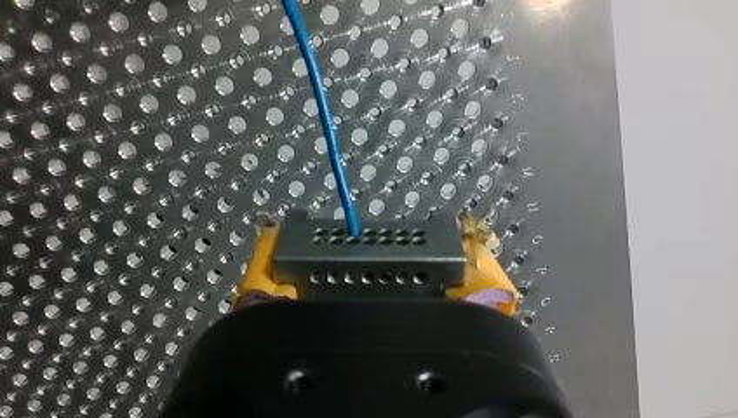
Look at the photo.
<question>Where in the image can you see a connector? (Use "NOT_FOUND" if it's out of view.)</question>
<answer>(366, 260)</answer>
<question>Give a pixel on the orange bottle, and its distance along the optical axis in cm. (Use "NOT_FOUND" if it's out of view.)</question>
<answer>NOT_FOUND</answer>
